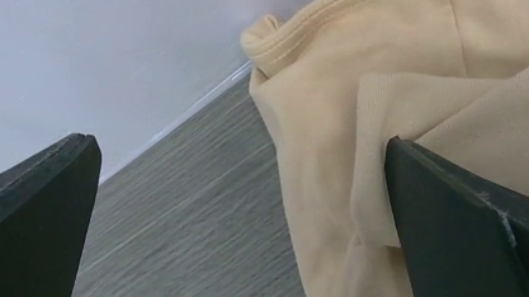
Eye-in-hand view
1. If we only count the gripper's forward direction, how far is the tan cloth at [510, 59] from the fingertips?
1.4 in.
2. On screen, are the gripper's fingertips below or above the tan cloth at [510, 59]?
Below.
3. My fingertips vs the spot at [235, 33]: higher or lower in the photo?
Lower.
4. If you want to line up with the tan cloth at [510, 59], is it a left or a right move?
Right.
